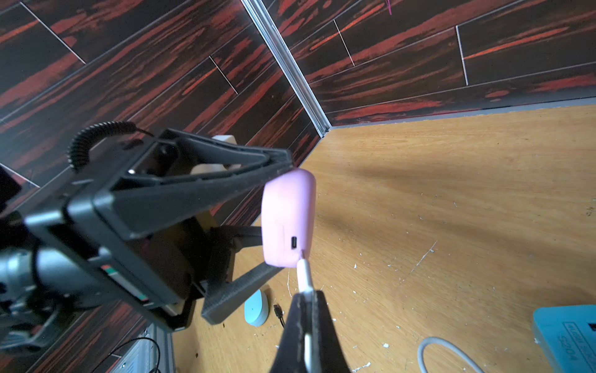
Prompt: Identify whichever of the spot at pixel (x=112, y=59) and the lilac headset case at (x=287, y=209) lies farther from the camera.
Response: Probably the spot at pixel (x=112, y=59).

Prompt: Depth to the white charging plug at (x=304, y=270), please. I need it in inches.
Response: 4.1 inches from the camera.

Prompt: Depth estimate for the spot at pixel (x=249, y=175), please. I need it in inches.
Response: It's 3.8 inches away.

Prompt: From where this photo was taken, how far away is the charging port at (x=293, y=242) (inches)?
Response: The depth is 4.2 inches.

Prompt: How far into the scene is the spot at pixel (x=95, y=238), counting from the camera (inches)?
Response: Depth: 3.3 inches.

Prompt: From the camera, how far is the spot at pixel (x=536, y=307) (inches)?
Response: Maybe 8.0 inches.

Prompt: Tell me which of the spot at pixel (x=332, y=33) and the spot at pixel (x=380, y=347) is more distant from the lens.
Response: the spot at pixel (x=332, y=33)

